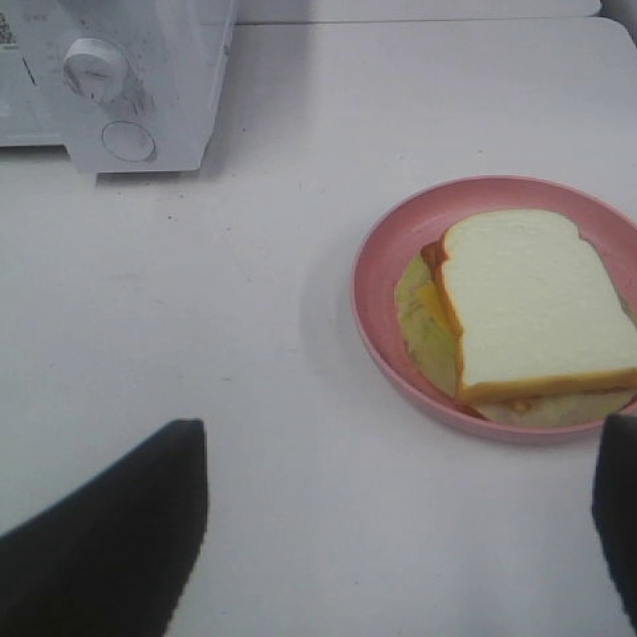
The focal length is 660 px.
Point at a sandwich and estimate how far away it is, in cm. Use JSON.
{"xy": [515, 324], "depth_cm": 37.6}
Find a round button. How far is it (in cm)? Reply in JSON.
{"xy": [126, 140], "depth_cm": 48.3}
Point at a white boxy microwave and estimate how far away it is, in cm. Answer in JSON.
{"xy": [114, 80], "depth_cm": 42.9}
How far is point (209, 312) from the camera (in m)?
0.444
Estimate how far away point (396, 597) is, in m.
0.331
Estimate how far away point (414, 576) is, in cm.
33.8
